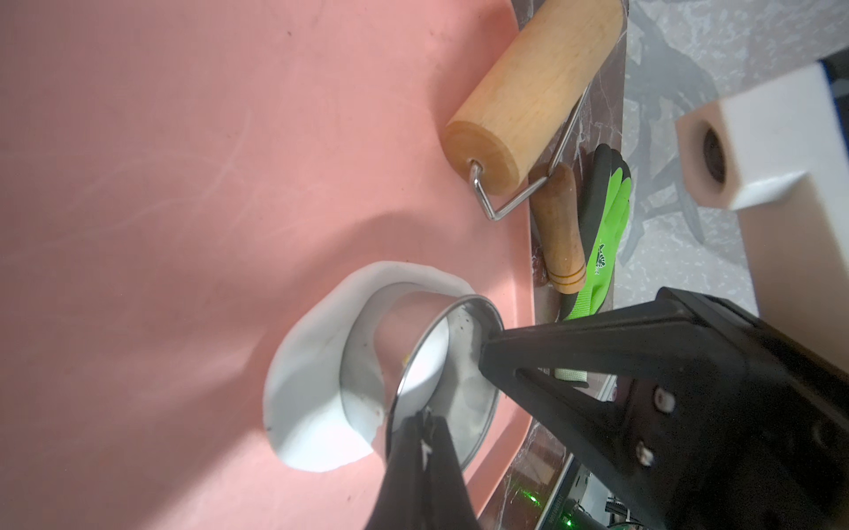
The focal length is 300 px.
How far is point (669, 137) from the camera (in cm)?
41.4
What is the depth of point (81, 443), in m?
0.066
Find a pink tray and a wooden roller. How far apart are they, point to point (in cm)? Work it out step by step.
Pink tray: pixel (222, 162), depth ≈ 8.0 cm
Wooden roller: pixel (502, 127), depth ≈ 11.3 cm
Gap across the image ≈ 8.7 cm
Depth gap = 11.3 − 8.0 = 3.3 cm
Distance = √(gap across the image² + depth gap²) = √(8.7² + 3.3²) = 9.3 cm
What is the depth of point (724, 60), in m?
0.359
